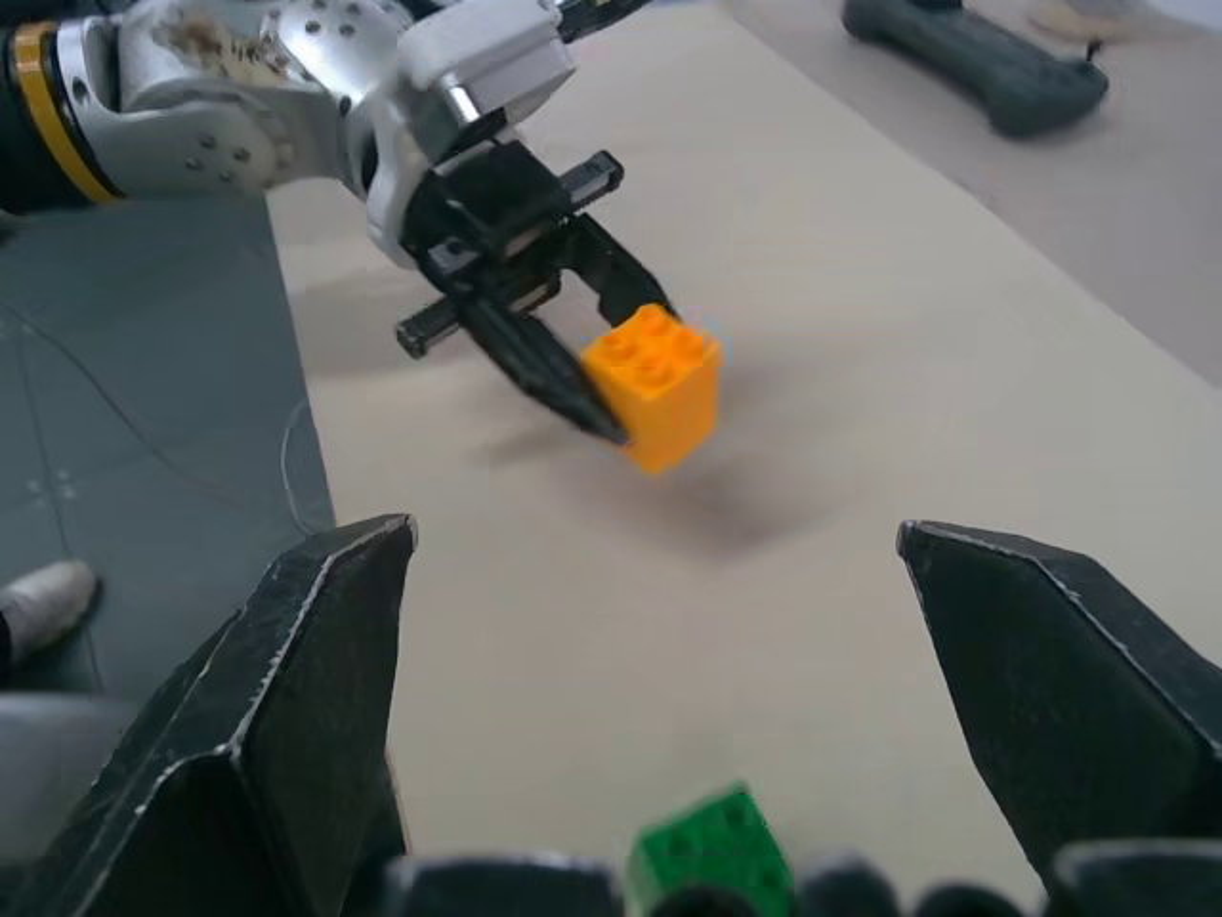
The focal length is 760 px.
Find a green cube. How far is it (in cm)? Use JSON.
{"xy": [711, 849], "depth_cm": 18.7}
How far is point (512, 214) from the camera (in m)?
0.260
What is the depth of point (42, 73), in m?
0.273
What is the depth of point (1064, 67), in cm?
49.0
